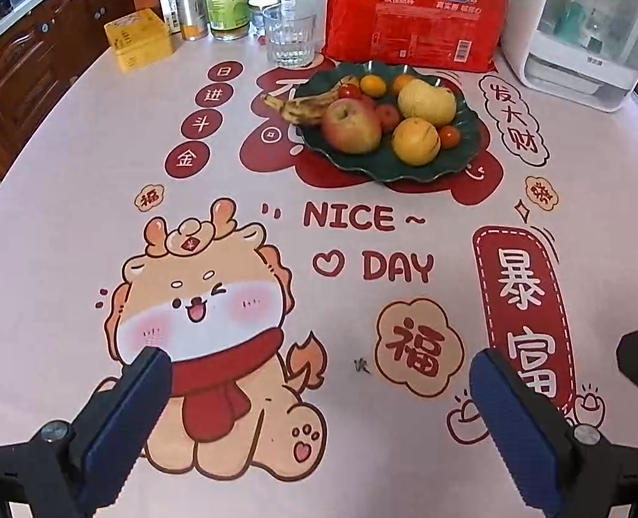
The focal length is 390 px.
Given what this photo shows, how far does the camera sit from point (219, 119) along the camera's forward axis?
1.538 ft

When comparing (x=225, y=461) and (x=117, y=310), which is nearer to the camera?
(x=225, y=461)

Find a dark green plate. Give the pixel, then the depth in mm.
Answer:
(469, 136), 435 mm

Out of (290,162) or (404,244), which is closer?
(404,244)

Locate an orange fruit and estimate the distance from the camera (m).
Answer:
(416, 142), 0.384 m

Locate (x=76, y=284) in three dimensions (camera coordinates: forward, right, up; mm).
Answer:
(337, -247, -28)

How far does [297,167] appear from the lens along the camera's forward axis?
42.2 centimetres

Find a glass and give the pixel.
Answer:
[289,39]

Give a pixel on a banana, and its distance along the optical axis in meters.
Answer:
(303, 111), 0.408 meters

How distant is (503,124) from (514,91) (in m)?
0.117

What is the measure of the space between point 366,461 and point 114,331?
0.246 metres

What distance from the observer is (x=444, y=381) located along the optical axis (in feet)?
0.988

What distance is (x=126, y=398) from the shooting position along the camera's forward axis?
3.35 inches

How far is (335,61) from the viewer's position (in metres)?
0.552

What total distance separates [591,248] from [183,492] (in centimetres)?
48.8

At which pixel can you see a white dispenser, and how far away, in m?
[585,17], 0.411 m

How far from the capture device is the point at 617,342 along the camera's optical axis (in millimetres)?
314

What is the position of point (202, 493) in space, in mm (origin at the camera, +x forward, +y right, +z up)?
(248, -89, -182)

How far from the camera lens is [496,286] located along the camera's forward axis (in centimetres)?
34.9

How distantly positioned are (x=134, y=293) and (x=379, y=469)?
0.873 feet

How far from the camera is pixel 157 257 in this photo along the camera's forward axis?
0.357 meters

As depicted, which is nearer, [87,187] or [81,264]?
[81,264]

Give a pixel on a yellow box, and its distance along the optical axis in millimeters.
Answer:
(138, 39), 525 millimeters
